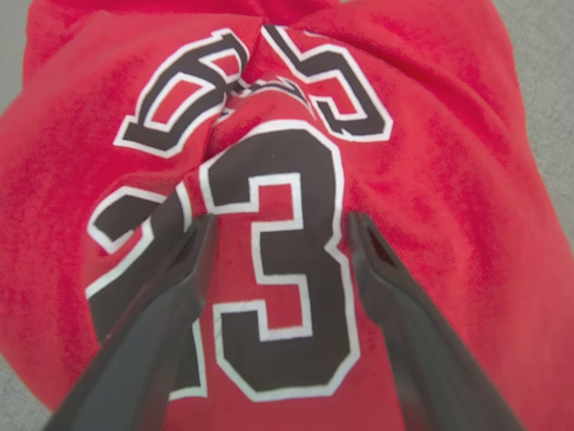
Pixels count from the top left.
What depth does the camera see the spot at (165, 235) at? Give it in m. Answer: 0.10 meters or so.
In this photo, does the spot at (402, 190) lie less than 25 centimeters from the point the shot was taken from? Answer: Yes
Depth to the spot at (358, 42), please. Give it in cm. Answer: It's 12 centimeters away.
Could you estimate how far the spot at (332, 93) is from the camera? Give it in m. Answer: That's 0.12 meters.
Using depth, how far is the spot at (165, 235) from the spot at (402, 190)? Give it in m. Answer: It comes to 0.08 meters.
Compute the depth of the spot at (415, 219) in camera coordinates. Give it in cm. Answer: Close to 11 centimeters.
